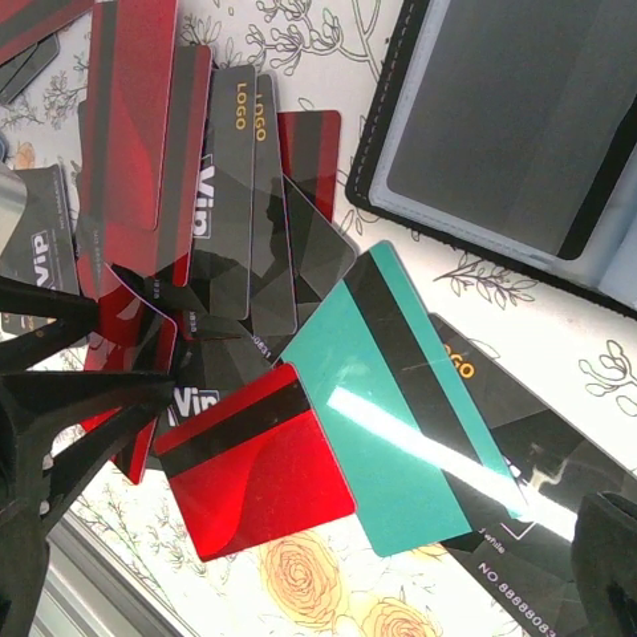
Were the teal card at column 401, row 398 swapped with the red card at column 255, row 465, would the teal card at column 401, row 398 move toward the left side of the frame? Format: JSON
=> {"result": "yes"}
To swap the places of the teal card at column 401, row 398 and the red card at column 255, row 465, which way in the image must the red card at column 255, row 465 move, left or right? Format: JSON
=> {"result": "right"}
